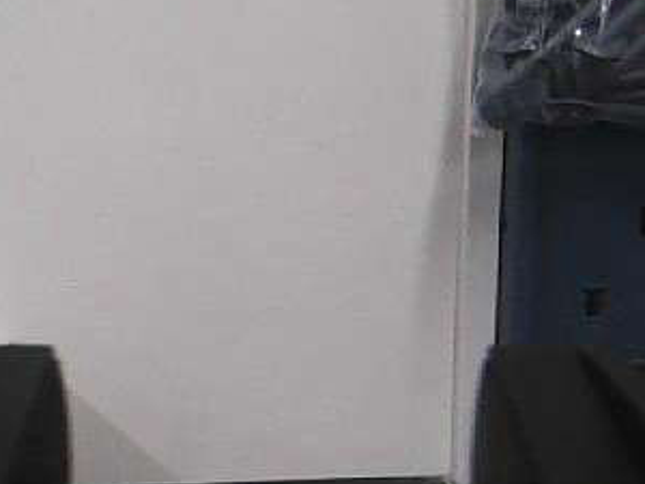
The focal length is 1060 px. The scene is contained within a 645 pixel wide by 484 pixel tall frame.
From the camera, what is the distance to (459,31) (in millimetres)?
699

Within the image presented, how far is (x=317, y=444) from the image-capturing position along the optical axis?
2.558ft

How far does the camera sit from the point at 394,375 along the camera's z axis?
30.27 inches

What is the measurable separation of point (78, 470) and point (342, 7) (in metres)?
0.380

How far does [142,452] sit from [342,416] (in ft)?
0.473

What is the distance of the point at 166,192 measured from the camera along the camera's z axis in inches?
28.03

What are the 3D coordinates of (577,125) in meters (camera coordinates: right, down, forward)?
(0.150, -0.069, 0.636)

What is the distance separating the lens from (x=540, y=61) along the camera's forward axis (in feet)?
2.013

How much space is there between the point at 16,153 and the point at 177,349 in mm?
175

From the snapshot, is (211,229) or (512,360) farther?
(211,229)

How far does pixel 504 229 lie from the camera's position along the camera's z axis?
723 millimetres

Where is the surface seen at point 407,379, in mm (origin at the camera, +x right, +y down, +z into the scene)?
(60, 97, 771)

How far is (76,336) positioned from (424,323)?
0.242 meters

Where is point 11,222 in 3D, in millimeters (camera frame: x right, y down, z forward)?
(-208, -12, 708)

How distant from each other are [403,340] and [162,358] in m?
0.169

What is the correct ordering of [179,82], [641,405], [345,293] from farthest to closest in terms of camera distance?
[345,293] > [179,82] > [641,405]

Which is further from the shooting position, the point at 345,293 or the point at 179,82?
the point at 345,293

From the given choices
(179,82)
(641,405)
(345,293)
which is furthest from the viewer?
(345,293)

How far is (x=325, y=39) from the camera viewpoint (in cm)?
69.2

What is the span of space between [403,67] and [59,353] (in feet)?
1.022

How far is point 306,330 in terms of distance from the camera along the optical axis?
0.753 metres

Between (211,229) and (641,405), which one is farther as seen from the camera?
(211,229)

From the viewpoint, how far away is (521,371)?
11.1cm
